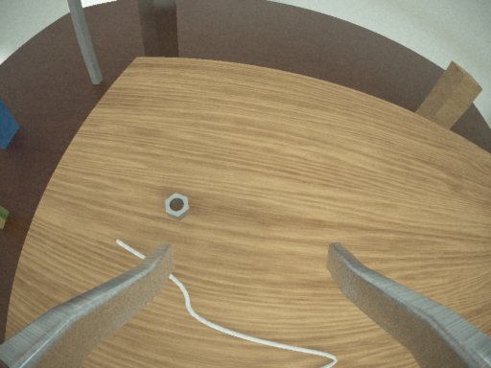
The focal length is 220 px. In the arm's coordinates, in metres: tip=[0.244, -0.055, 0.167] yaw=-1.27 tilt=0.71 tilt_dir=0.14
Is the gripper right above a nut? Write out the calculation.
Nut: at (177, 200)
Going straight down, the gripper lands at: (234, 281)
Offset right in the image ≈ -0.068 m
Offset up in the image ≈ 0.087 m
Image right, in the arm's axes = (cos(yaw), sin(yaw)) = (cos(-1.27), sin(-1.27)) = (0.296, -0.955)
Image up, in the arm's axes = (-sin(yaw), cos(yaw)) = (0.955, 0.296)
Move = offset right × image right + offset up × image up = -0.068 × (0.296, -0.955) + 0.087 × (0.955, 0.296) = (0.063, 0.091) m
Goal = tip + move = (0.244, -0.055) + (0.063, 0.091) = (0.307, 0.036) m
Distance to move = √(0.063² + 0.091²) = 0.111 m
Lined up (within 0.02 m)? 0.111 ≥ 0.02, so no
